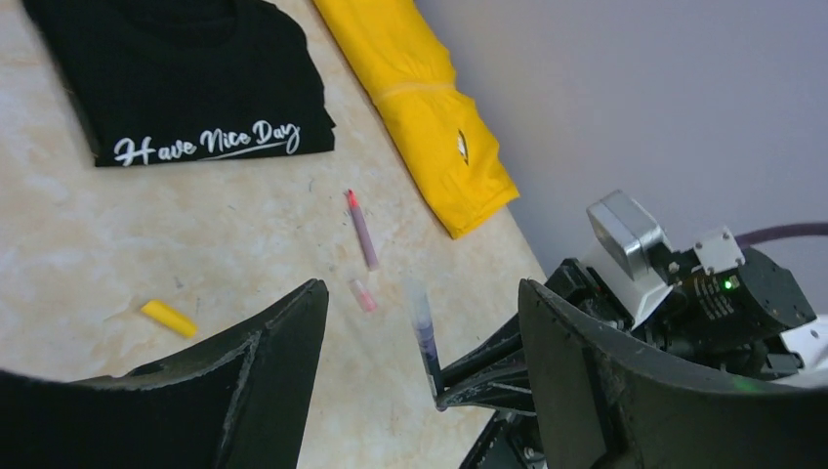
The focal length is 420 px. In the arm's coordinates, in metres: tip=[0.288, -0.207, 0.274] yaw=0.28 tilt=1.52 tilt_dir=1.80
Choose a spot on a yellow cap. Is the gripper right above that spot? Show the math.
Yellow cap: at (156, 310)
Going straight down, the gripper lands at: (189, 417)
Gap right in the picture ~ -0.048 m
Gap up in the picture ~ 0.067 m
Picture right, in the arm's axes = (cos(yaw), sin(yaw)) = (cos(0.28), sin(0.28)) = (0.961, 0.276)
Picture up, in the arm's axes = (-sin(yaw), cos(yaw)) = (-0.276, 0.961)
Move = gap right * picture right + gap up * picture up = -0.048 * (0.961, 0.276) + 0.067 * (-0.276, 0.961) = (-0.065, 0.051) m
Target = tip + move = (0.288, -0.207) + (-0.065, 0.051) = (0.223, -0.156) m
Distance to move = sqrt((-0.065)**2 + 0.051**2) = 0.083 m
Lined up (within 0.02 m)? 0.083 >= 0.02, so no
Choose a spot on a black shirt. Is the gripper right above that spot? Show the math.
Black shirt: at (190, 75)
Going straight down, the gripper lands at: (189, 417)
Gap right in the picture ~ -0.100 m
Gap up in the picture ~ 0.284 m
Picture right, in the arm's axes = (cos(yaw), sin(yaw)) = (cos(0.28), sin(0.28)) = (0.961, 0.276)
Picture up, in the arm's axes = (-sin(yaw), cos(yaw)) = (-0.276, 0.961)
Move = gap right * picture right + gap up * picture up = -0.100 * (0.961, 0.276) + 0.284 * (-0.276, 0.961) = (-0.174, 0.245) m
Target = tip + move = (0.288, -0.207) + (-0.174, 0.245) = (0.114, 0.038) m
Distance to move = sqrt((-0.174)**2 + 0.245**2) = 0.301 m
Lined up (within 0.02 m)? 0.301 >= 0.02, so no
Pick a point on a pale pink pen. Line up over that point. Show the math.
Pale pink pen: at (357, 217)
Going straight down, the gripper lands at: (189, 417)
Gap right in the picture ~ 0.120 m
Gap up in the picture ~ 0.246 m
Picture right, in the arm's axes = (cos(yaw), sin(yaw)) = (cos(0.28), sin(0.28)) = (0.961, 0.276)
Picture up, in the arm's axes = (-sin(yaw), cos(yaw)) = (-0.276, 0.961)
Move = gap right * picture right + gap up * picture up = 0.120 * (0.961, 0.276) + 0.246 * (-0.276, 0.961) = (0.047, 0.270) m
Target = tip + move = (0.288, -0.207) + (0.047, 0.270) = (0.335, 0.063) m
Distance to move = sqrt(0.047**2 + 0.270**2) = 0.274 m
Lined up before the move (within 0.02 m)? 0.274 >= 0.02, so no
